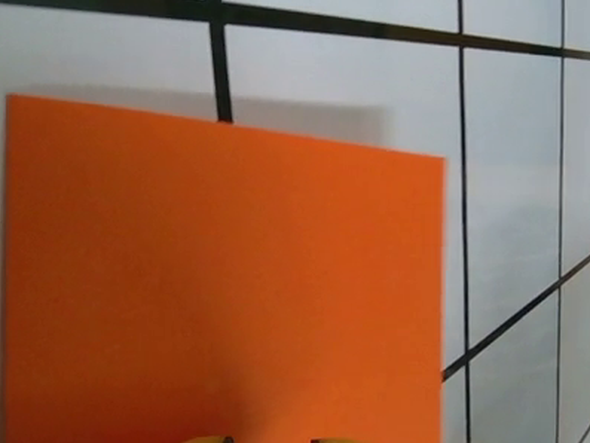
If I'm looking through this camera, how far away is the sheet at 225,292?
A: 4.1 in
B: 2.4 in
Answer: A: 4.1 in
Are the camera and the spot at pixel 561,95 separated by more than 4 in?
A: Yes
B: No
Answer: A: Yes
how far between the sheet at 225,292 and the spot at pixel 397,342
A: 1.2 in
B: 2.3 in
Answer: B: 2.3 in
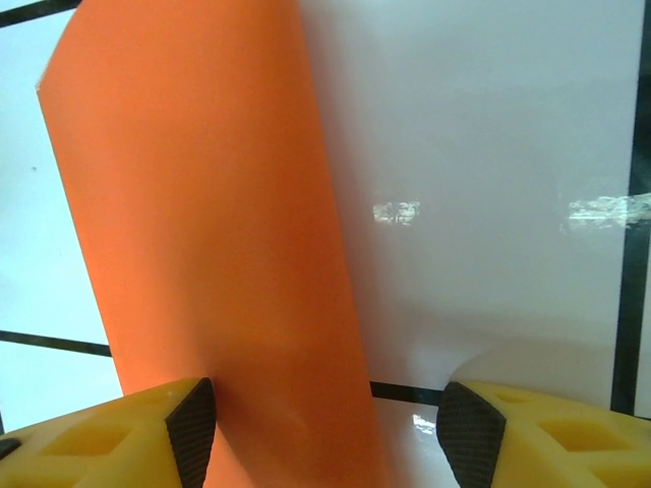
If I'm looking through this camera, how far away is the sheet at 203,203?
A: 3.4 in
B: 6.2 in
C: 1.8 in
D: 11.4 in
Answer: A: 3.4 in
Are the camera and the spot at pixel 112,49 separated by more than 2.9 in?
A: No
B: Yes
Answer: B: Yes
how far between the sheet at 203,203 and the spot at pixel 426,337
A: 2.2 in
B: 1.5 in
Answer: A: 2.2 in
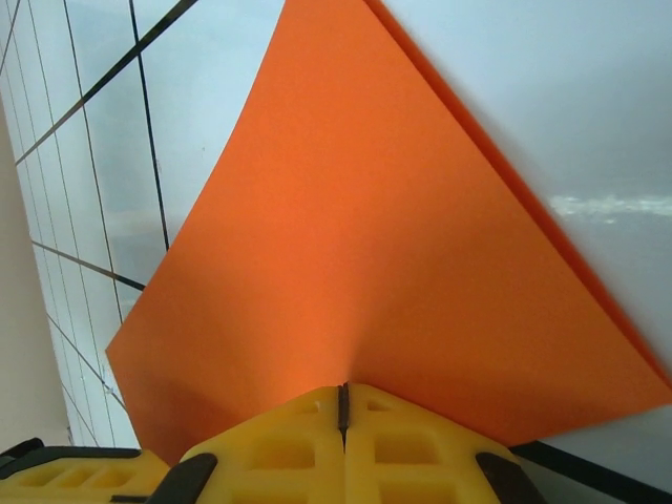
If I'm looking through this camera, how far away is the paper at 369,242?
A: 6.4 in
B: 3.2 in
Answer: B: 3.2 in
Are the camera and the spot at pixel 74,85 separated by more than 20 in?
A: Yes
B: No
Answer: B: No
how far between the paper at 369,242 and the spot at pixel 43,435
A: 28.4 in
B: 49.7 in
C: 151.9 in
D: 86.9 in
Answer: A: 28.4 in
